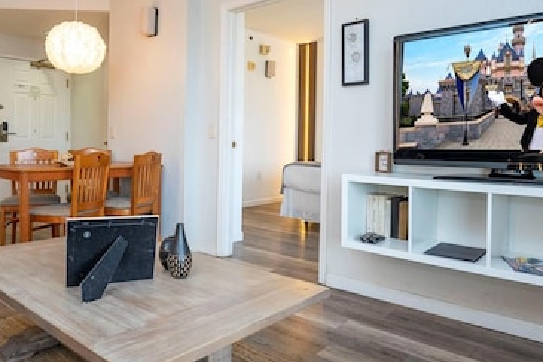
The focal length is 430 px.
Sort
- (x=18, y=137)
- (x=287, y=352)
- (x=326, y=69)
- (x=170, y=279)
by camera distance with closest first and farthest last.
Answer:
(x=170, y=279)
(x=287, y=352)
(x=326, y=69)
(x=18, y=137)

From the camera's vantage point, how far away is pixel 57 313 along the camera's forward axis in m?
1.23

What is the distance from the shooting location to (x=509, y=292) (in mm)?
2377

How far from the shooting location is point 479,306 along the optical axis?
2.47 meters

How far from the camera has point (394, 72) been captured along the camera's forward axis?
252 centimetres

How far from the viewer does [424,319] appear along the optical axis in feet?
8.27

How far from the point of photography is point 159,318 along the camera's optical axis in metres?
1.26

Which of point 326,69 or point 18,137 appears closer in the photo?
point 326,69

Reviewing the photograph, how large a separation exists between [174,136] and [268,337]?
82.5 inches

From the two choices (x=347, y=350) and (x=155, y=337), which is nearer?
(x=155, y=337)

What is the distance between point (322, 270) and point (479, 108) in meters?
1.41

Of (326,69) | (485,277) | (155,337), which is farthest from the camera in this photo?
(326,69)

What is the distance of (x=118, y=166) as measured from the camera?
11.6ft

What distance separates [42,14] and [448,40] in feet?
13.7

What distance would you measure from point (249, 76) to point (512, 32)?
4286mm

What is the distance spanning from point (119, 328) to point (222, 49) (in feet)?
9.12

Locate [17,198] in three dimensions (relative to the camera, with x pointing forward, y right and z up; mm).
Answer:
(3195, -1972, -137)

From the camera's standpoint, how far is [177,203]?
378cm

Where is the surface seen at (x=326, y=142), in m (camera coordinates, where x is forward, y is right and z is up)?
(2.93, 0.35, 0.27)

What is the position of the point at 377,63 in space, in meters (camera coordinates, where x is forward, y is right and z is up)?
(2.69, 0.64, 0.73)

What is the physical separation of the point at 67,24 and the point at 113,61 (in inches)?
40.6

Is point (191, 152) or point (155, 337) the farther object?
point (191, 152)

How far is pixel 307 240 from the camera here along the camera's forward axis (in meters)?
4.22
